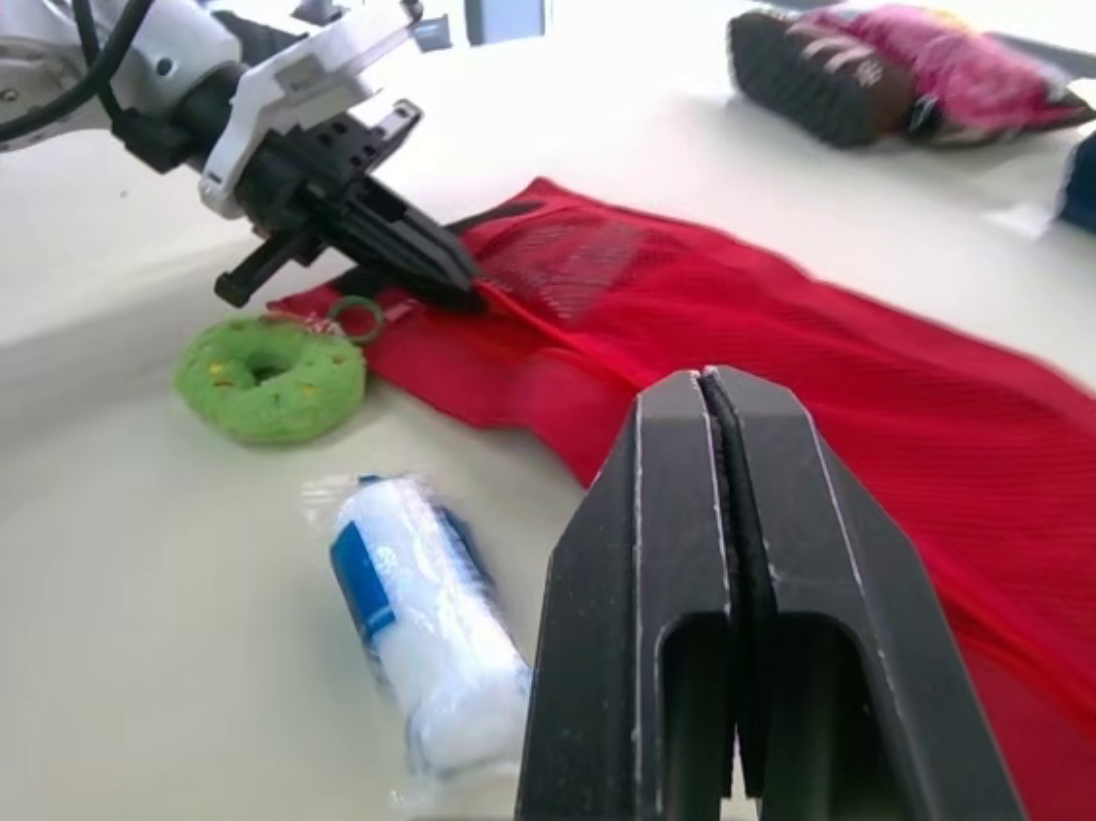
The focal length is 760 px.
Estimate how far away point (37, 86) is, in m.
0.263
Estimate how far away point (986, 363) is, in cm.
31.1
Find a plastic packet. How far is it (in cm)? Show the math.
Pixel: (408, 569)
Opposite edges: (382, 478), (477, 781)
Size in pixels = sqrt((477 - 382)**2 + (781 - 478)**2) = 318 px
Actual size ~ 8.7 cm
Depth = focal length * actual size / size in pixels = 760 * 8.7 / 318 = 20.8 cm
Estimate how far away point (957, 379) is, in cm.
29.9
